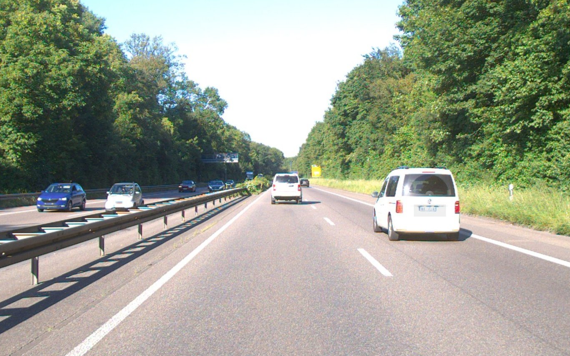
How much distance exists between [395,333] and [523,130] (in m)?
28.4

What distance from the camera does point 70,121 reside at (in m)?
59.6

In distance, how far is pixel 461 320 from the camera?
7.47 m

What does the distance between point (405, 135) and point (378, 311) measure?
58.1 meters

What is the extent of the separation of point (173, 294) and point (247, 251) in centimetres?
528

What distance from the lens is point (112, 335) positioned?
22.0 feet

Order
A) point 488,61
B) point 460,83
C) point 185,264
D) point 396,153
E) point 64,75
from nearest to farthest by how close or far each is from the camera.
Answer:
point 185,264
point 488,61
point 460,83
point 64,75
point 396,153

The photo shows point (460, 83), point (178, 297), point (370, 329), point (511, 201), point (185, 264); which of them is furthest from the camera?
point (460, 83)

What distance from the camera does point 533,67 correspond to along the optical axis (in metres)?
28.4

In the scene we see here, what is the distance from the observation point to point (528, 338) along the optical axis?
658 centimetres

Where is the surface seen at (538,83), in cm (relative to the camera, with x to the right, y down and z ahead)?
(1061, -377, 2806)

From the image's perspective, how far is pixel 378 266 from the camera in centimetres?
1196

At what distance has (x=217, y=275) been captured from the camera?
10.8 metres

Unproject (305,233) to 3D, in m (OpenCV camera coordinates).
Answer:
(0.60, 1.51, 19.24)

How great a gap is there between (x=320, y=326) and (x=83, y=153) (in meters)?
57.0

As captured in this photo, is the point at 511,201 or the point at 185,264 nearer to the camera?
the point at 185,264

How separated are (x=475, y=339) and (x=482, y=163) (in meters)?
34.4

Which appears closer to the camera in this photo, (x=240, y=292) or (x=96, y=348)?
(x=96, y=348)

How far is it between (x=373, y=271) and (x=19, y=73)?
134 feet

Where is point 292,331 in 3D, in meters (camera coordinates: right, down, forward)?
(0.08, 1.52, 7.01)

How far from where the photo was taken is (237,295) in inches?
356

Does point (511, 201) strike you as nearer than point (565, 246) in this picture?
No

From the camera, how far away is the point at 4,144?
4894cm
